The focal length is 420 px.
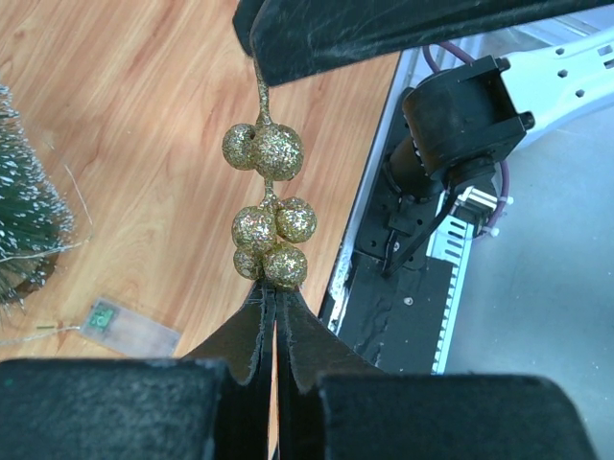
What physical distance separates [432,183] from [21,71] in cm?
40.4

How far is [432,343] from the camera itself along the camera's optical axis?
0.402m

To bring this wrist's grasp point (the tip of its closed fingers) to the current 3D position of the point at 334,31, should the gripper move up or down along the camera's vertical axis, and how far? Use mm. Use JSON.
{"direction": "up", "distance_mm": 61}

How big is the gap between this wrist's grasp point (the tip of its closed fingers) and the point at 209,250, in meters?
0.243

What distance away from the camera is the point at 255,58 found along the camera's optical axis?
89 millimetres

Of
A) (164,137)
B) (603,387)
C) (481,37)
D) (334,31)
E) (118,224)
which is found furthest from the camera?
(481,37)

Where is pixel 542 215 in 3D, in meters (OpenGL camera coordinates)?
(0.259, 0.016, -0.474)

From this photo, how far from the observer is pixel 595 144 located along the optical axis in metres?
0.520

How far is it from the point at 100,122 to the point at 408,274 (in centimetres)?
33.3

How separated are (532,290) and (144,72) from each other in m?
0.459

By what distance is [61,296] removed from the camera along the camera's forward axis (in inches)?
13.27

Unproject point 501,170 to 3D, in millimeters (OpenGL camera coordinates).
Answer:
(217, 67, -480)

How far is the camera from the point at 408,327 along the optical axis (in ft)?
1.313

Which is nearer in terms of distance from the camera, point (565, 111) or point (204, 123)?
point (565, 111)

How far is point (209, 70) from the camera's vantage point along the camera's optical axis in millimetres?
426

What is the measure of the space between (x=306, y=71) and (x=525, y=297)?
430mm

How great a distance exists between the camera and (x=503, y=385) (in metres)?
0.034

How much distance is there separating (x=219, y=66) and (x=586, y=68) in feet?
1.050

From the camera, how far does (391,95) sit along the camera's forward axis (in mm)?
473

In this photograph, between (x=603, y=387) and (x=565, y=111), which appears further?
(x=603, y=387)

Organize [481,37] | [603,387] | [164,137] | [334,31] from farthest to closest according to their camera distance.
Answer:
[481,37] → [603,387] → [164,137] → [334,31]

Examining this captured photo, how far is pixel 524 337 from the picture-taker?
0.430 metres

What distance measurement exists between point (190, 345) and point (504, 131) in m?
0.299

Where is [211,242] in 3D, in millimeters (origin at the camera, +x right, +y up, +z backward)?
(-89, -12, -381)

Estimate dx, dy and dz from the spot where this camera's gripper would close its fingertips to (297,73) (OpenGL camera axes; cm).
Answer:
(1.0, 5.3, 5.8)

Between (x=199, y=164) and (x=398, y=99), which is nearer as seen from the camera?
(x=199, y=164)

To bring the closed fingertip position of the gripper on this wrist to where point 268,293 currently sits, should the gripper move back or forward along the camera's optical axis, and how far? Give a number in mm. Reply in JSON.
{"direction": "back", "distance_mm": 30}
